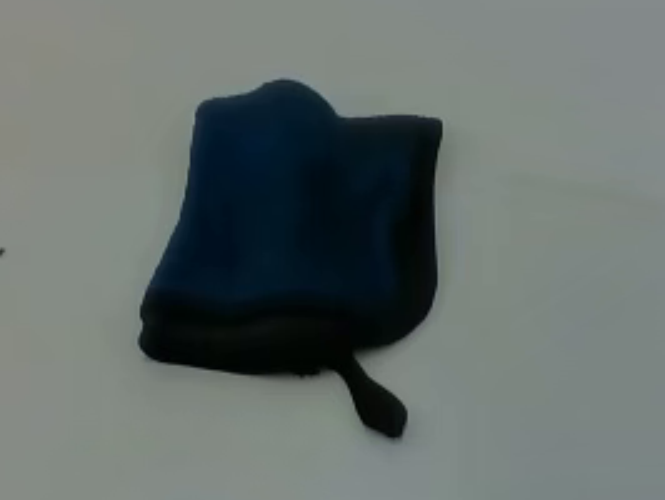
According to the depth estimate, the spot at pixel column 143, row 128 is 63 centimeters from the camera.
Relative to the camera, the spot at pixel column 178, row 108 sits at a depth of 64 centimeters.
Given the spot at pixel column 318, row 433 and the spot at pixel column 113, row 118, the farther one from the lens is the spot at pixel column 113, row 118.
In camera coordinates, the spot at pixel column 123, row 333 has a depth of 57 centimeters.
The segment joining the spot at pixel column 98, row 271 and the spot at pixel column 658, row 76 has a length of 24 centimeters.
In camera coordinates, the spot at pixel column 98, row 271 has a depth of 59 centimeters.
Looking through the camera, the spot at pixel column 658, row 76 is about 62 centimeters away.
